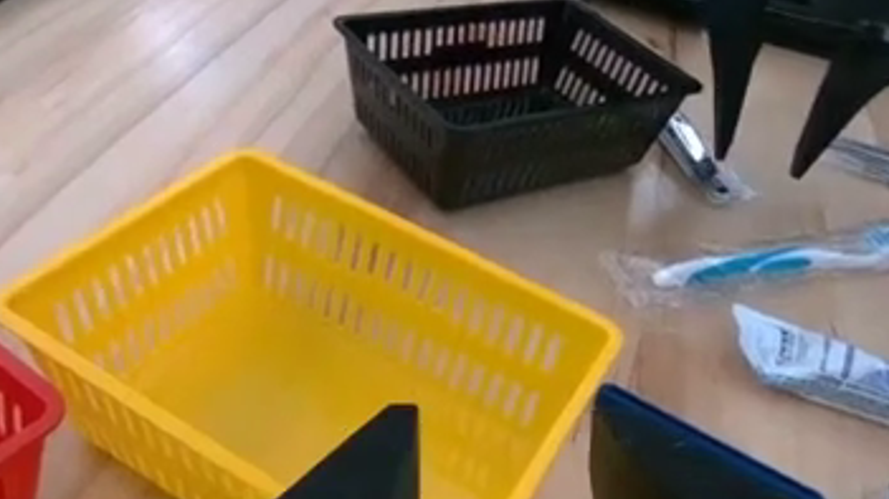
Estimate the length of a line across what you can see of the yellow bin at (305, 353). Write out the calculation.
Real size ≈ 15.2 cm
Opposite edges: (66, 251), (537, 486)
Apparent size = √((537 - 66)² + (486 - 251)²) = 526 px
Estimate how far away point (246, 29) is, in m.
0.491
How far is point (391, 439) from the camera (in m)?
0.094
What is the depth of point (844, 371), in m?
0.327
